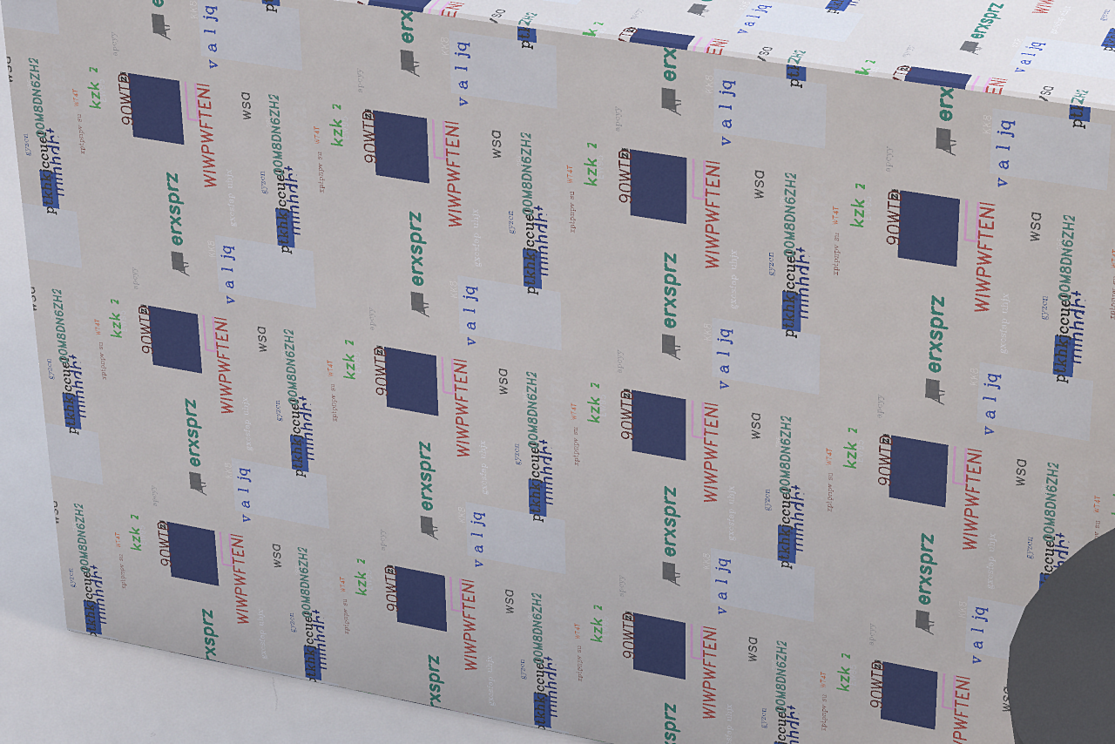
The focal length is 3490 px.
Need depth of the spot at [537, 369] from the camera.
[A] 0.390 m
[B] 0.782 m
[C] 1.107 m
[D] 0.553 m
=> B
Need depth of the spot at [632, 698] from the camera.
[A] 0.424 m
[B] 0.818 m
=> B
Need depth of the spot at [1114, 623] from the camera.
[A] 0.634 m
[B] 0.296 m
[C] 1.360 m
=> A
